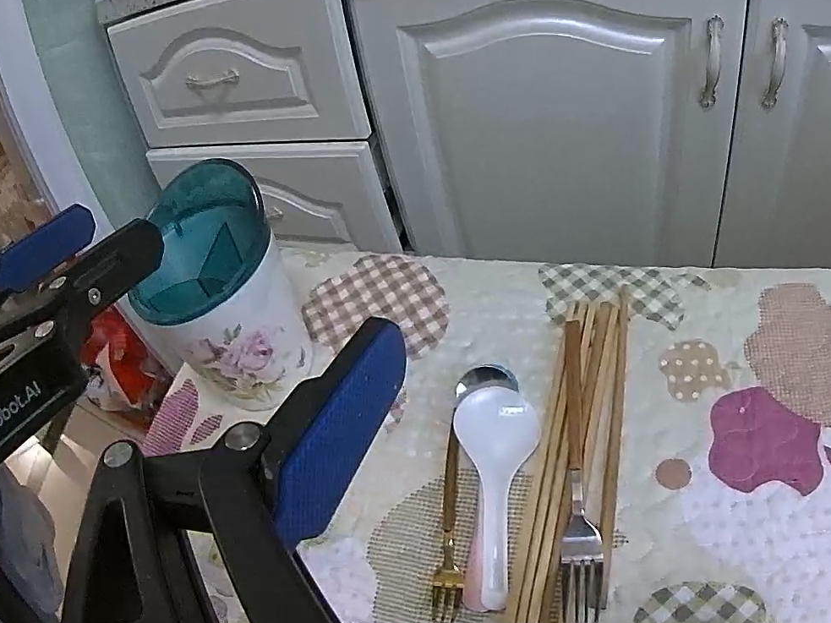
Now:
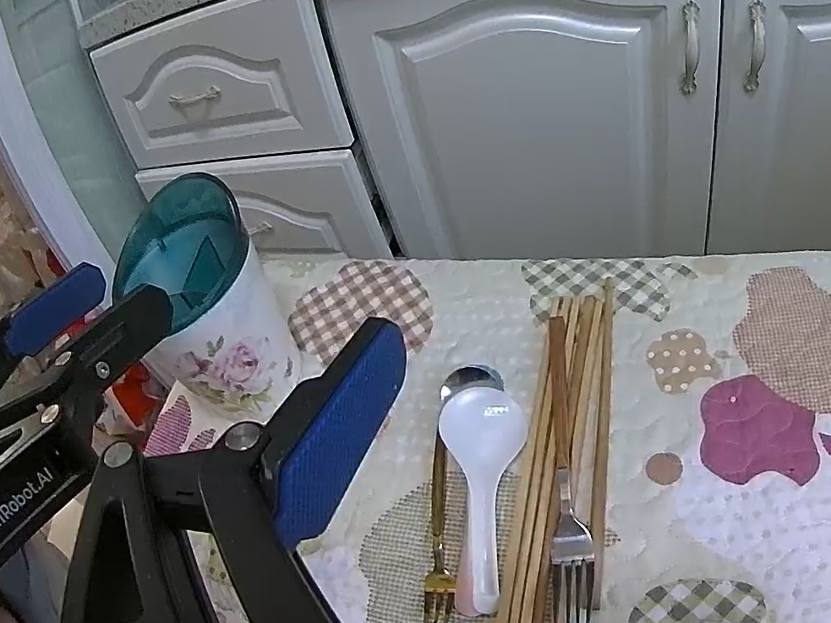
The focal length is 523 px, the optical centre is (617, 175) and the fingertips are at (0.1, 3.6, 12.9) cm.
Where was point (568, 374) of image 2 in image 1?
[583, 377]
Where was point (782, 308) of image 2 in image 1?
[792, 323]
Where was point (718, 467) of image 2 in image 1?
[726, 475]
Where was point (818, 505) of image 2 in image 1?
[820, 514]
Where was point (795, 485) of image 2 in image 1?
[798, 495]
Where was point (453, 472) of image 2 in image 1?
[465, 469]
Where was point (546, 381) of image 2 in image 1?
[560, 384]
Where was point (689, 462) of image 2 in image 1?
[697, 469]
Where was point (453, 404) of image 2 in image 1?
[468, 402]
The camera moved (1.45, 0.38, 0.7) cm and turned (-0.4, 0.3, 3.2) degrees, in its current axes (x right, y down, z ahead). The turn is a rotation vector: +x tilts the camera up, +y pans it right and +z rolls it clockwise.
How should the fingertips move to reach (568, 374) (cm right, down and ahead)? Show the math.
In image 1: (583, 377)
Lens distortion: small
With the camera's turn undone = (583, 377) rotated by (0.4, -0.3, -3.2) degrees = (592, 375)
Disparity in x = 592 − 568 = 24 px
Pixels from centre = 592 − 617 = -25 px
Depth = (focal length × move right − pixels from centre × move ahead) / disparity = (523 × 1.45 − (-25) × 0.7) / 24 = (758.35 − (-17.5)) / 24 = 775.85 / 24 = 32.3 cm
Right of the camera ≈ -3.2 cm
Down from the camera ≈ 13.0 cm
Offset = (right, down, depth) − fingertips = (-3.2, 13.0, 32.3) − (0.1, 3.6, 12.9) = (-3.3, 9.4, 19.4) cm
Would the fingertips close on that exact spot? no
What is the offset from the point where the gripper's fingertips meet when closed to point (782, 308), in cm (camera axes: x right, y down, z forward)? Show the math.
In image 1: (792, 323)
Lens distortion: too large to triangulate
Estimated depth ≈ 35.7 cm
Right of the camera ≈ 11.9 cm
Down from the camera ≈ 9.7 cm
Offset = (right, down, depth) − fingertips = (11.9, 9.7, 35.7) − (0.1, 3.6, 12.9) = (11.8, 6.1, 22.8) cm
Would the fingertips close on that exact spot? no
